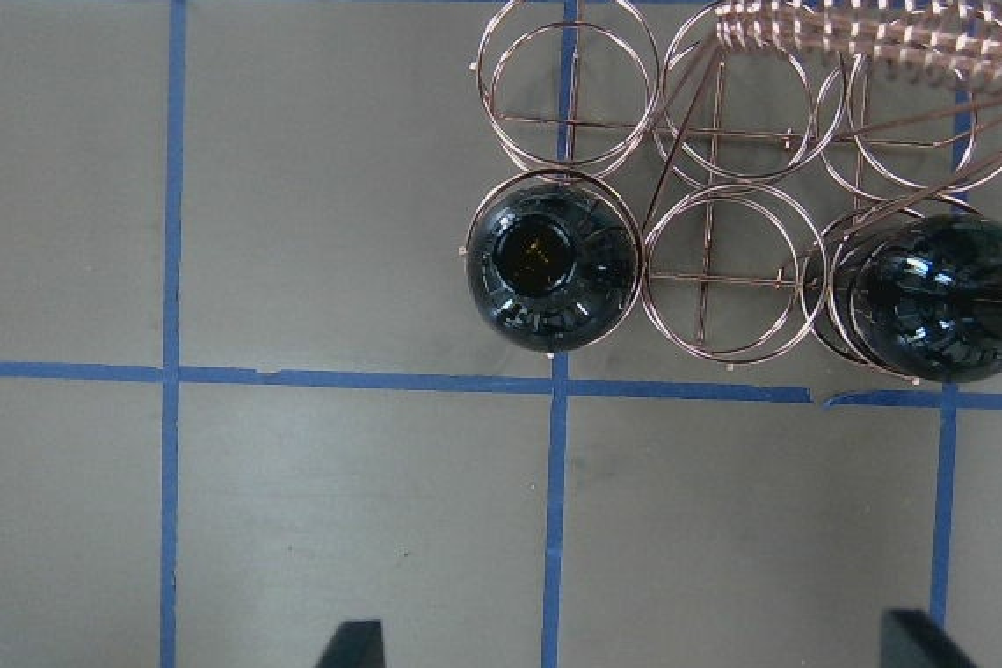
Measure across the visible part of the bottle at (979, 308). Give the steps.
Real span ≈ 6.6 cm
Edges: (979, 217), (979, 378)
Span in the image = 378 − 217 = 161 px
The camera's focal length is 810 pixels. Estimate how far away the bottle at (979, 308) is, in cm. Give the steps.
Distance from the camera = focal length × real span / span in the image = 810 × 6.6 / 161 = 33.2 cm
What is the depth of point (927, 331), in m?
0.326
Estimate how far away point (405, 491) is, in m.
0.510
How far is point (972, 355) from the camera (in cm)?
32.2
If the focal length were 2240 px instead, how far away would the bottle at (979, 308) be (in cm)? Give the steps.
Distance from the camera = focal length × real span / span in the image = 2240 × 6.6 / 161 = 91.8 cm
